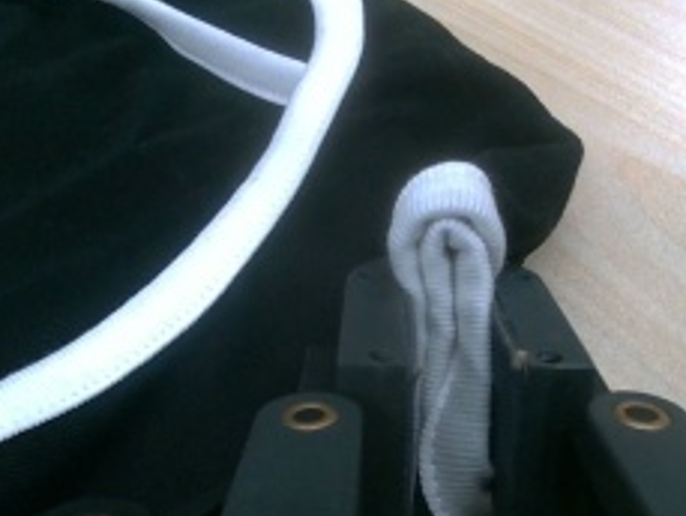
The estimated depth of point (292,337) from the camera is 4 inches.
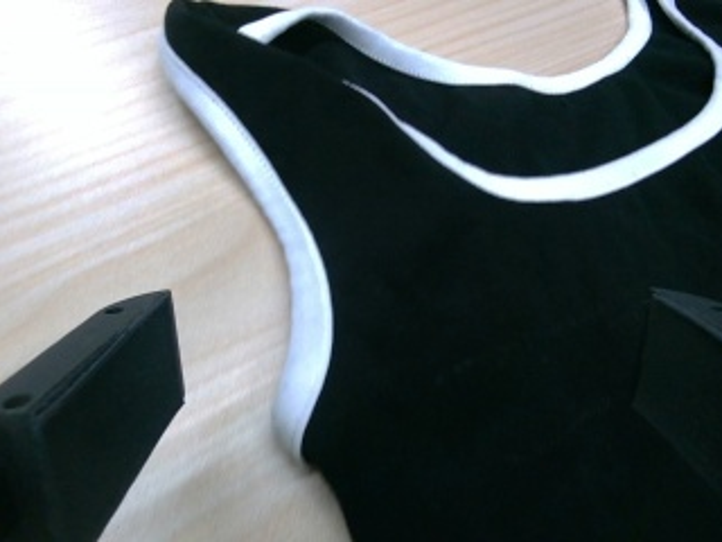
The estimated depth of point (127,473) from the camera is 3 inches.
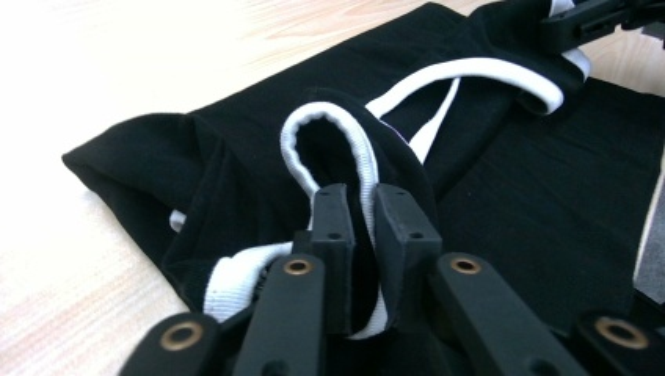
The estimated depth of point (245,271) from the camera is 3 inches.
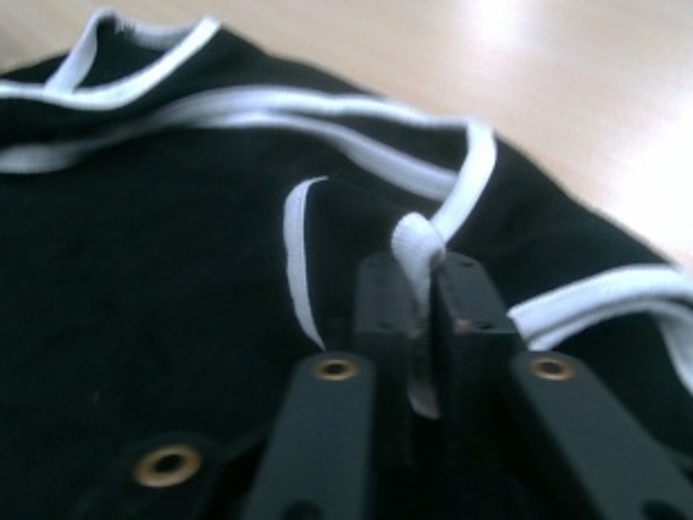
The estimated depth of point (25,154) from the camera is 8 inches.
